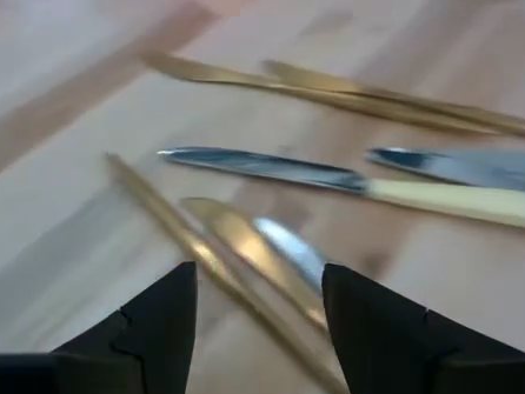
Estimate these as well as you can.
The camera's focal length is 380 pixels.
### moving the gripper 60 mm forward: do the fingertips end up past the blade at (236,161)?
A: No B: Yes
A

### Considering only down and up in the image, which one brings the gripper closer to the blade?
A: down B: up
B

